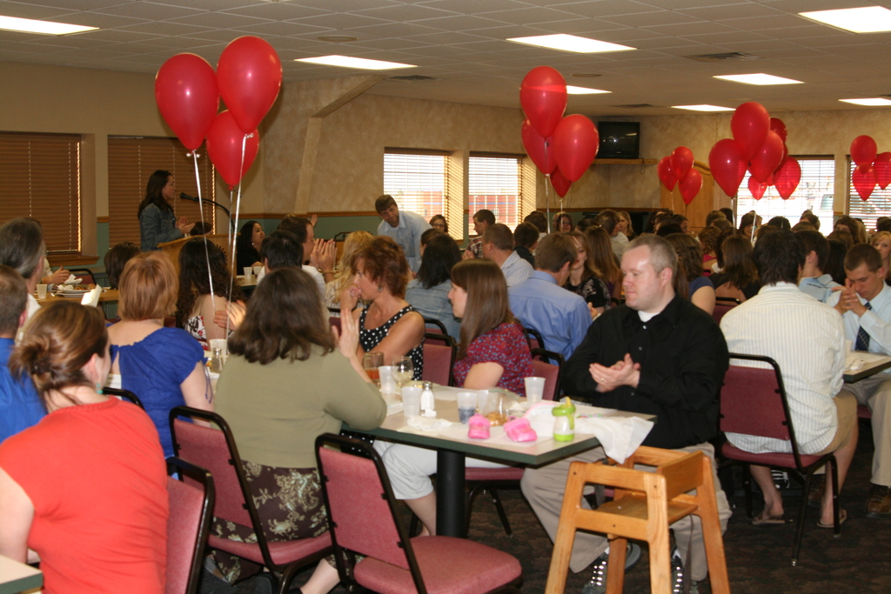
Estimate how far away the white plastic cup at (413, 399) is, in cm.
296.1
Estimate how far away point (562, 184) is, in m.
9.516
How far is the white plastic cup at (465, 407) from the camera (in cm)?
287.7
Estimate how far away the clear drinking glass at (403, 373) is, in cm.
340.6
